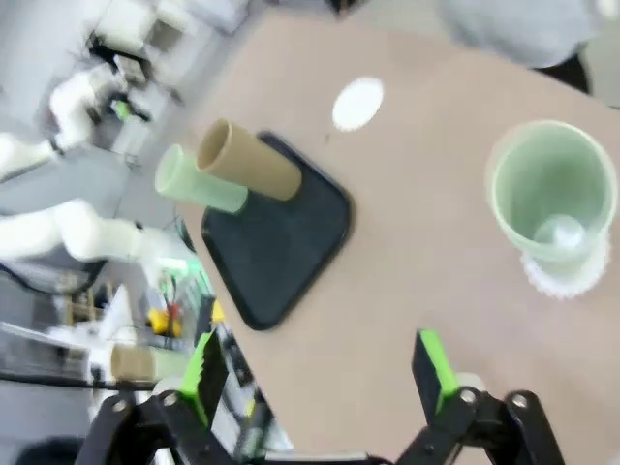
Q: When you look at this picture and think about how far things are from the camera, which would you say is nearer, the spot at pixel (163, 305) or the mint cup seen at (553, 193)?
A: That's the mint cup seen at (553, 193).
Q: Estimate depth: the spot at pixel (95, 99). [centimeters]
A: Maybe 72.9 cm.
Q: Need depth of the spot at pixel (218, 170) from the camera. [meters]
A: Approximately 0.469 m.
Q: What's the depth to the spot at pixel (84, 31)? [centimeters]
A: It's about 264.8 cm away.
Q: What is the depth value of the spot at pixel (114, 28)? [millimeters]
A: Estimated at 2821 mm.
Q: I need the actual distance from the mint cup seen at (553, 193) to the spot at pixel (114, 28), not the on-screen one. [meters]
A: Close to 4.124 m.
